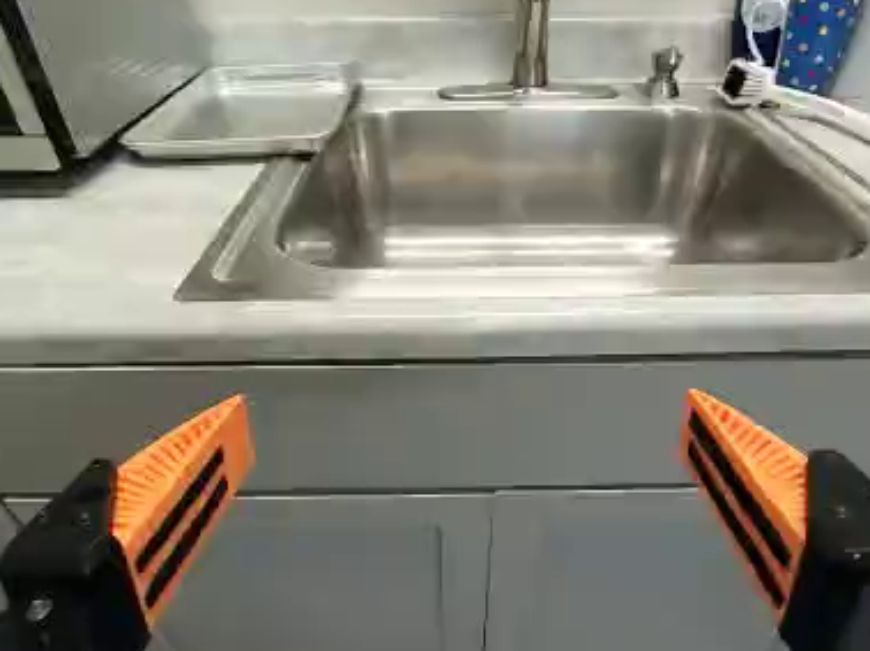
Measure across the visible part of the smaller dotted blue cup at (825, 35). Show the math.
True span ≈ 8.2 cm
Edges: (786, 28), (851, 41)
Span in the image = √((851 - 786)² + (41 - 28)²) = 66 px
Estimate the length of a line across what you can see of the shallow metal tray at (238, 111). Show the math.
True span ≈ 25.1 cm
Edges: (147, 115), (347, 107)
Span in the image = √((347 - 147)² + (115 - 107)²) = 200 px
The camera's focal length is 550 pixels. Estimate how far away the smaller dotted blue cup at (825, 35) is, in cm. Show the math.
Depth = focal length × true span / span in the image = 550 × 8.2 / 66 = 68.3 cm
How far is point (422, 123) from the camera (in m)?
0.775
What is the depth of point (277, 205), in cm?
52.6
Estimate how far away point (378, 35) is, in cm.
83.2
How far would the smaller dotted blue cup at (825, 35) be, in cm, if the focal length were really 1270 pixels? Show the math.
Depth = focal length × true span / span in the image = 1270 × 8.2 / 66 = 157.8 cm
